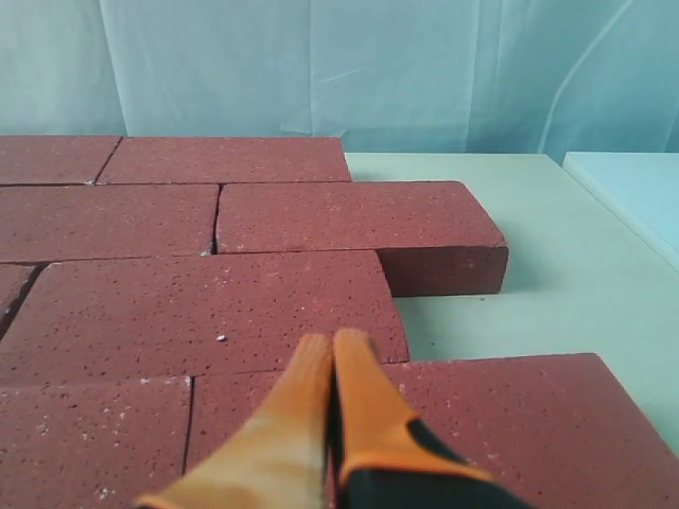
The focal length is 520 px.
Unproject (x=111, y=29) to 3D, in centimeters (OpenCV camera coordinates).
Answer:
(-26.9, -24.1, 62.6)

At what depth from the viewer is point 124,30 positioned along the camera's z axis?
2.059ft

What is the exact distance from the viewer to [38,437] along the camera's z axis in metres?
0.249

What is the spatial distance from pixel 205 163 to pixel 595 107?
0.555 meters

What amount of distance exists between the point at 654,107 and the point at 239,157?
60.0 cm

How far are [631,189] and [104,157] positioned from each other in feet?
1.887

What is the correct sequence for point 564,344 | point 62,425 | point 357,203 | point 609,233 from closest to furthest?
1. point 62,425
2. point 564,344
3. point 357,203
4. point 609,233

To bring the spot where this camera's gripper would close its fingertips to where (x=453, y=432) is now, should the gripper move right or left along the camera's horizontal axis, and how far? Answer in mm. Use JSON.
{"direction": "right", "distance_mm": 58}

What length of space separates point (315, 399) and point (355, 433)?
0.038 feet

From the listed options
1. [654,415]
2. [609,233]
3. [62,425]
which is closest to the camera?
[62,425]

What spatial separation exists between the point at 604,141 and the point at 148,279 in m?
0.686

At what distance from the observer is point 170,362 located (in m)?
0.295

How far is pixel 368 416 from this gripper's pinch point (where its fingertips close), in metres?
0.040

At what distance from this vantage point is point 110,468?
0.777ft

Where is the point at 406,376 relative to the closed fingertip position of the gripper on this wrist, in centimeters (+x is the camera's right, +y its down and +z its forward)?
(3.8, 4.8, 16.8)

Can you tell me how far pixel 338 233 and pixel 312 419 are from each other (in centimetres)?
34.1

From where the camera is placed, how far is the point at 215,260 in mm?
379

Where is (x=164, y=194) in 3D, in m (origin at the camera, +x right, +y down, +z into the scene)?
(-0.152, -0.033, 0.461)

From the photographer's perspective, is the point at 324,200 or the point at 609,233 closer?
the point at 324,200

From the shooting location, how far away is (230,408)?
268 millimetres

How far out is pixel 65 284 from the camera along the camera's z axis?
1.143 feet

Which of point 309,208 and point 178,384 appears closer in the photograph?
point 178,384

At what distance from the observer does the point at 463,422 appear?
0.266 meters

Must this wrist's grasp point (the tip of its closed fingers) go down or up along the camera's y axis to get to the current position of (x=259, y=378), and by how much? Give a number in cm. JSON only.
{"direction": "down", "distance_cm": 4.8}

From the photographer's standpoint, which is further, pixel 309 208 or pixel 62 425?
pixel 309 208

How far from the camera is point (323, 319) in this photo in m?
0.330

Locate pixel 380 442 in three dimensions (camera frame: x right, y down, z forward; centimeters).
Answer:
(0.6, 3.0, 7.4)
